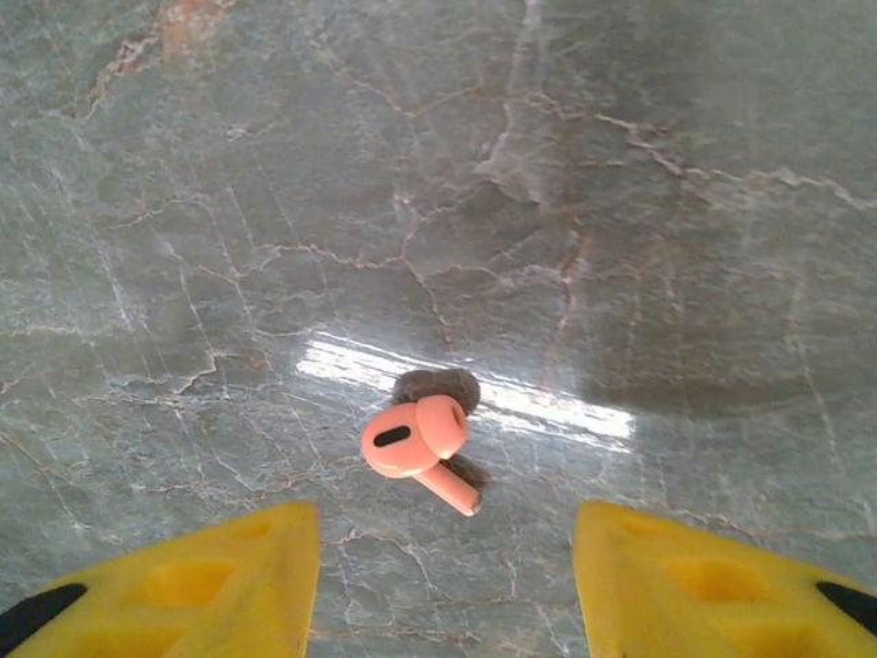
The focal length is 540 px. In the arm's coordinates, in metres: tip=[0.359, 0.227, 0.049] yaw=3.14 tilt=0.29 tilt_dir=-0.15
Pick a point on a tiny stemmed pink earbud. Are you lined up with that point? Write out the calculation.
Tiny stemmed pink earbud: pixel (409, 437)
Where the gripper would land: (483, 433)
Error right in the image ~ -0.013 m
Error up in the image ~ 0.004 m
Image right, in the arm's axes = (cos(yaw), sin(yaw)) = (cos(3.14), sin(3.14)) = (-1.000, 0.002)
Image up, in the arm's axes = (-sin(yaw), cos(yaw)) = (-0.002, -1.000)
Move = error right * image right + error up * image up = -0.013 * (-1.000, 0.002) + 0.004 * (-0.002, -1.000) = (0.013, -0.004) m
Target = tip + move = (0.359, 0.227) + (0.013, -0.004) = (0.372, 0.223) m
Length of the move = sqrt(0.013**2 + (-0.004)**2) = 0.014 m
Lined up (within 0.02 m)? 0.014 < 0.02, so yes
